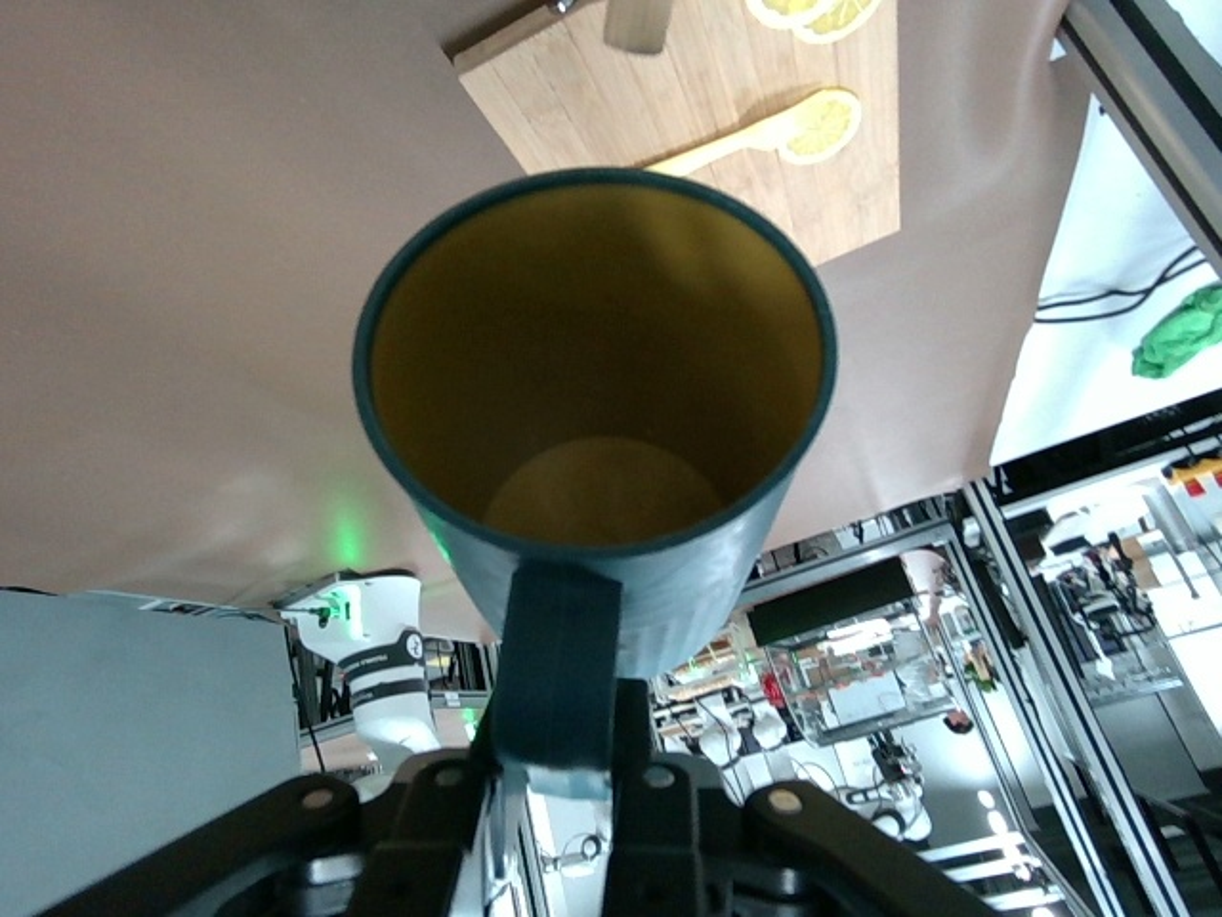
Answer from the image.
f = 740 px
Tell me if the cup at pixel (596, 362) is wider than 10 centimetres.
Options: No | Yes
No
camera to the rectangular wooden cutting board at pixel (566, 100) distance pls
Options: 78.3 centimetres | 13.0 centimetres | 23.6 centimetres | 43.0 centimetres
43.0 centimetres
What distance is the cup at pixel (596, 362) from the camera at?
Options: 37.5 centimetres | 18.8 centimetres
18.8 centimetres
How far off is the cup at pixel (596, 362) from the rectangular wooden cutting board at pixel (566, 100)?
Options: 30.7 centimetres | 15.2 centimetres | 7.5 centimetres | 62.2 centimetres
30.7 centimetres
